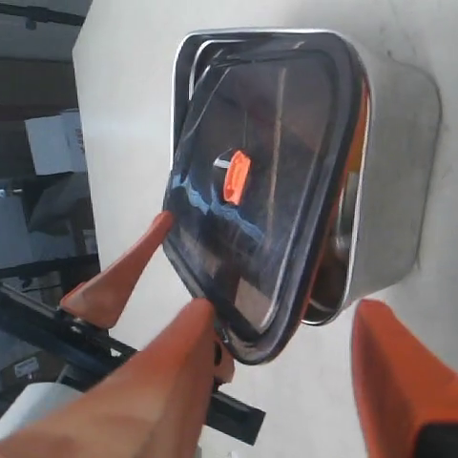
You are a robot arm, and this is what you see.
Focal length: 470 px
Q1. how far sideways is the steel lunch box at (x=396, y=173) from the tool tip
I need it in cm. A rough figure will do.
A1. It comes to 6cm to the right.

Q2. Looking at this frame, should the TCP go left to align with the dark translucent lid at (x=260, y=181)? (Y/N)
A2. Y

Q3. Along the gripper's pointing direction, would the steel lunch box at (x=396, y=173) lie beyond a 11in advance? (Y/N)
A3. N

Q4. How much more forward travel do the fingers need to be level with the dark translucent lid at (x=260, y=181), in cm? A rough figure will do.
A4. Around 12cm to go.

